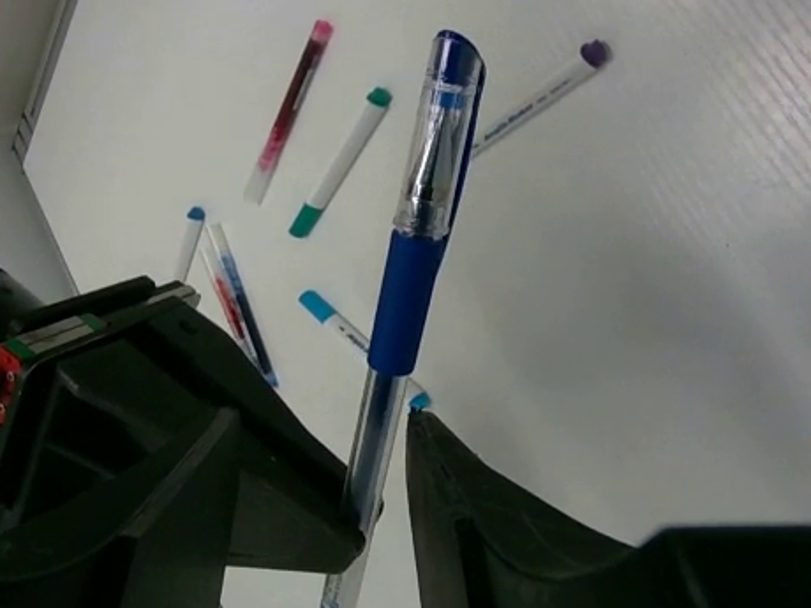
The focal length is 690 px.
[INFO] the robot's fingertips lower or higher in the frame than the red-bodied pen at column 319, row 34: lower
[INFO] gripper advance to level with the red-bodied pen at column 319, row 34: 344 millimeters
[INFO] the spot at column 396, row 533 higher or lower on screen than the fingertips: lower
